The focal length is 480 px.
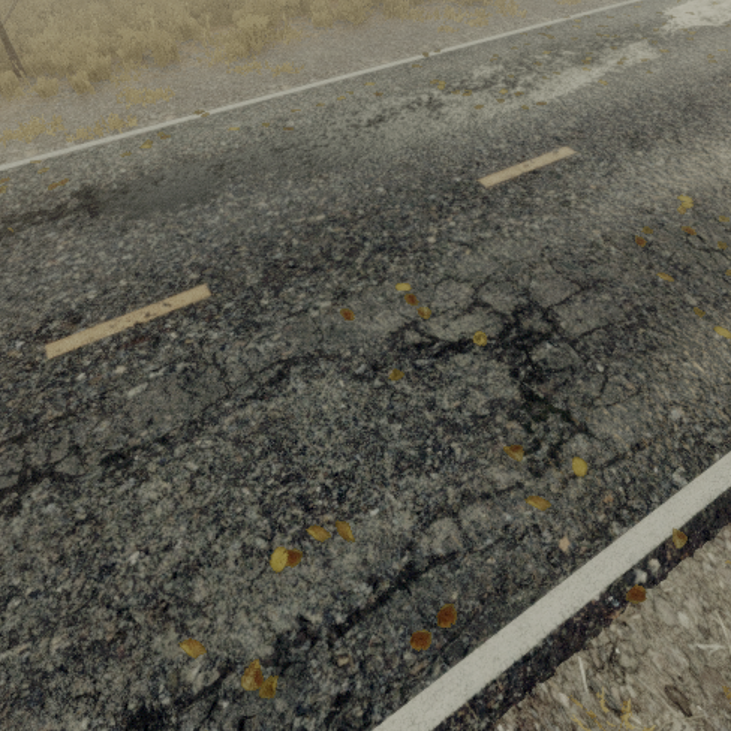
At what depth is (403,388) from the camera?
13.3ft

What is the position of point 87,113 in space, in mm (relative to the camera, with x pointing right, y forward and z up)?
(-4394, 6923, 4001)

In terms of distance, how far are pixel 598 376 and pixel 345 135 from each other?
445 cm

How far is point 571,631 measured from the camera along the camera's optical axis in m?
3.28

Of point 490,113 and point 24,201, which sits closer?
point 24,201

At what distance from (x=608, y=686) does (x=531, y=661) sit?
0.49m

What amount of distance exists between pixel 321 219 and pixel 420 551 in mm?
3518

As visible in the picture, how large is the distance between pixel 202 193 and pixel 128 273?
146 cm

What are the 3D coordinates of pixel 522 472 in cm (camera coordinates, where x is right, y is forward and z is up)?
(115, 376, -77)

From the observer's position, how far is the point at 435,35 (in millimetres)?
9033

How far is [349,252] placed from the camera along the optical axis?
492 centimetres

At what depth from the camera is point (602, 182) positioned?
19.1 feet

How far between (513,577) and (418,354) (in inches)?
70.9

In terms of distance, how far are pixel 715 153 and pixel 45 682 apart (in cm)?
856

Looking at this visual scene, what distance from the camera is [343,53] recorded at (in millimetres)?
8447

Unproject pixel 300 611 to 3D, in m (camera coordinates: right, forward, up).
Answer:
(-0.42, 3.14, -1.52)

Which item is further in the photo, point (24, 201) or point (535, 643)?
point (24, 201)

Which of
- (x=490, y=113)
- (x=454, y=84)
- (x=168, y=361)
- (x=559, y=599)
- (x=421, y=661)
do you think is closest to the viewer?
(x=421, y=661)

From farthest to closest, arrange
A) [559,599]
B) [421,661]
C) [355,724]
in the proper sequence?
[559,599] → [421,661] → [355,724]

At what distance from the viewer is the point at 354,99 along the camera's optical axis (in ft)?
22.9

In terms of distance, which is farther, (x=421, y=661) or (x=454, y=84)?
(x=454, y=84)

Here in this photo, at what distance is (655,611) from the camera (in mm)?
3442

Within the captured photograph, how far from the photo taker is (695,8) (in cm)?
957
